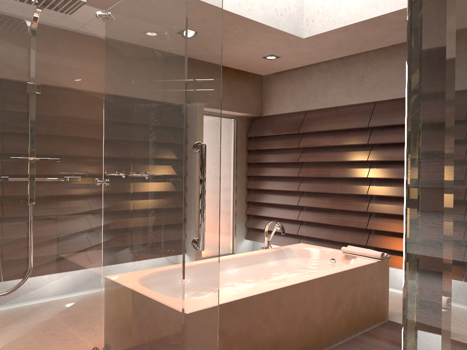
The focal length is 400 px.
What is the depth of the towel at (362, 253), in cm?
334.4
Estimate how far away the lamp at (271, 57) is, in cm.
461.0
